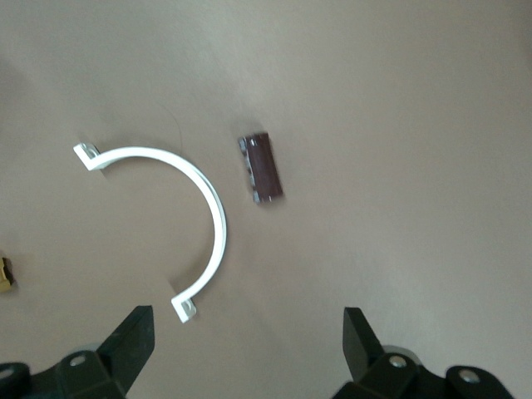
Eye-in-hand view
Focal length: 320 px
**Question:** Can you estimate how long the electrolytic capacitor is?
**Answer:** 2.5in

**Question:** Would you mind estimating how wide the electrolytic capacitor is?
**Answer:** 1.0in

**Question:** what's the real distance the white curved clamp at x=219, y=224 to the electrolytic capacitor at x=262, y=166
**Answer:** 2.7in

